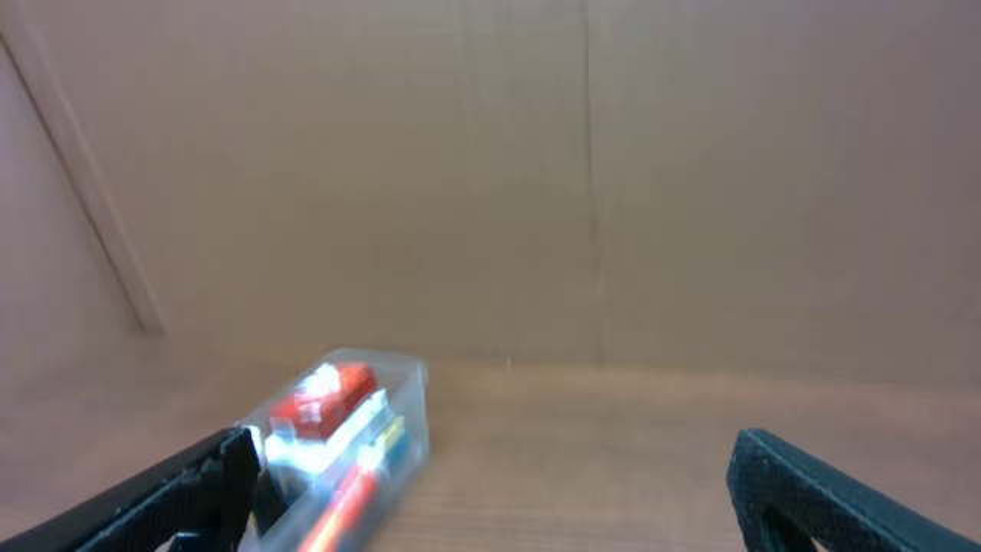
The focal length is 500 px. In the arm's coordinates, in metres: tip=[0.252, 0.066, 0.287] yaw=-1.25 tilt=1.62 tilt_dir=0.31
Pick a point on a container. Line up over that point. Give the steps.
Container: at (403, 402)
Spot straight below the gripper: below the image
Offset right in the image ≈ -0.117 m
Offset up in the image ≈ 0.353 m
Image right, in the arm's axes = (cos(yaw), sin(yaw)) = (cos(-1.25), sin(-1.25)) = (0.315, -0.949)
Image up, in the arm's axes = (-sin(yaw), cos(yaw)) = (0.949, 0.315)
Move = offset right · image right + offset up · image up = -0.117 · (0.315, -0.949) + 0.353 · (0.949, 0.315) = (0.298, 0.222) m
New position = tip + move = (0.252, 0.066) + (0.298, 0.222) = (0.550, 0.288) m
Length of the move = √(0.298² + 0.222²) = 0.372 m
Lined up already (within 0.02 m)? 0.372 ≥ 0.02, so no
